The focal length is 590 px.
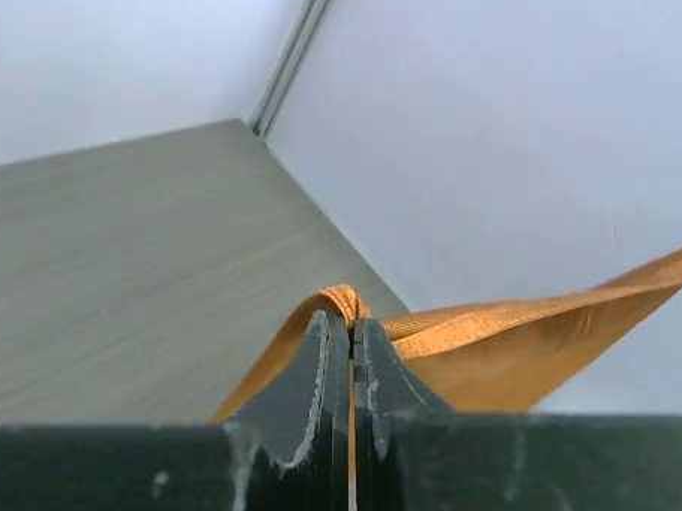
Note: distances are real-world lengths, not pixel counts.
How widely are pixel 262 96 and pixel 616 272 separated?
0.679 metres

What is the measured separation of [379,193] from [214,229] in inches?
11.32

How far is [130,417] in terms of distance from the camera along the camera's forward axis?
2.170 ft

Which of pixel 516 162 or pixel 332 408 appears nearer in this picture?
pixel 332 408

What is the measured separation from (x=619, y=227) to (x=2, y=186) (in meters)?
0.813

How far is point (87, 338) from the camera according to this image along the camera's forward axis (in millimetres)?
697

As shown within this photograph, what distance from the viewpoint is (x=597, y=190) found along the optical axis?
2.495 feet

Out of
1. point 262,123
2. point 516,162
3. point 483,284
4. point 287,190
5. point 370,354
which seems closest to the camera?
point 370,354

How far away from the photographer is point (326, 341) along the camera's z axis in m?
0.120

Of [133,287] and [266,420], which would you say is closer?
[266,420]

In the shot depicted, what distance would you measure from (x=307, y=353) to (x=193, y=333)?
678 millimetres

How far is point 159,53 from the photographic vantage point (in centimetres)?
83.3

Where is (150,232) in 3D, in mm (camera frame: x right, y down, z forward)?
(-267, -33, 832)

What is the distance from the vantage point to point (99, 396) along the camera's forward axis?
66.1 centimetres

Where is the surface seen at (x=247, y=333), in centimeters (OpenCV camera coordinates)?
(-12.5, 10.6, 79.8)

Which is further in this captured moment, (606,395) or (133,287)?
(606,395)

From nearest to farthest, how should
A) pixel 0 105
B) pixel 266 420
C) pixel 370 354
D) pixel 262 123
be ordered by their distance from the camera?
pixel 266 420 < pixel 370 354 < pixel 0 105 < pixel 262 123

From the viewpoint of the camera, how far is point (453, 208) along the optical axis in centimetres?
91.6

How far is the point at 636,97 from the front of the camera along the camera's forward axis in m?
0.694

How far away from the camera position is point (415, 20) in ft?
2.815

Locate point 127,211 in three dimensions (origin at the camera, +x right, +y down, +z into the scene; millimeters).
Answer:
(-301, -63, 840)

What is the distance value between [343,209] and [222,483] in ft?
3.412

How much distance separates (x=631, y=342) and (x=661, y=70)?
364mm
